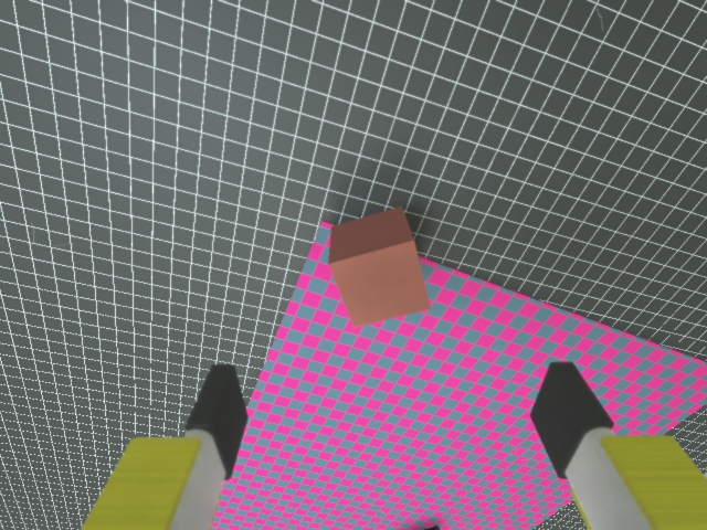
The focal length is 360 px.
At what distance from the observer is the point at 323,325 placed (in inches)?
9.78

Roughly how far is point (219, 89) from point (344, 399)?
0.231 metres

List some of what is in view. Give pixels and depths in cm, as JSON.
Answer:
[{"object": "cube", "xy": [377, 267], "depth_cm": 17.5}]

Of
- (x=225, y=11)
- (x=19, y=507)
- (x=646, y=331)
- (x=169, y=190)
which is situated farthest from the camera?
(x=19, y=507)

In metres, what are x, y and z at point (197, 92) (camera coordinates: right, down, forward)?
(-0.076, -0.084, 0.174)

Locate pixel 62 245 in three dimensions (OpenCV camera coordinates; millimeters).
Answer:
(-175, -12, 216)

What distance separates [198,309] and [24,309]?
11.5 cm

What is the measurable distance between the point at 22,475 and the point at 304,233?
379 mm

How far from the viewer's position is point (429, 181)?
0.199 meters

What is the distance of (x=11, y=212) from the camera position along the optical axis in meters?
0.204

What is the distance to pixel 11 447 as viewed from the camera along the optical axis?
12.51 inches

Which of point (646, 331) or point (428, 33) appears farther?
point (646, 331)

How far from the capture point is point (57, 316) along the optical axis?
0.243m

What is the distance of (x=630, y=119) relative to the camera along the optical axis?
0.605 feet

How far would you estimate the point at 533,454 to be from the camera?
1.094 feet

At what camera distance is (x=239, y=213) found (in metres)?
0.207

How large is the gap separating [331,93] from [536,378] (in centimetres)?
25.3

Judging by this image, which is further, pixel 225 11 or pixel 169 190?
pixel 169 190
